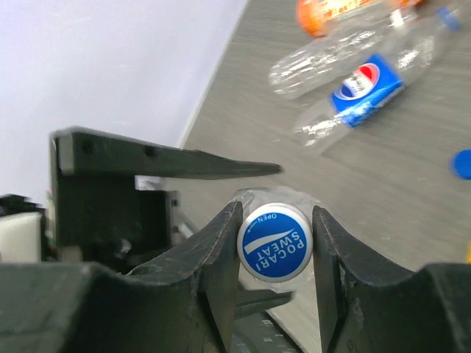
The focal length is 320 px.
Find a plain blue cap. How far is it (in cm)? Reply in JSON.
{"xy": [469, 165], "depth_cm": 31.3}
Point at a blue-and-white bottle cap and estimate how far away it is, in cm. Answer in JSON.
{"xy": [274, 243], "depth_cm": 12.1}
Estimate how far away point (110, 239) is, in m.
0.179
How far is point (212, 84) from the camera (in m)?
0.690
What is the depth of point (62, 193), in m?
0.159
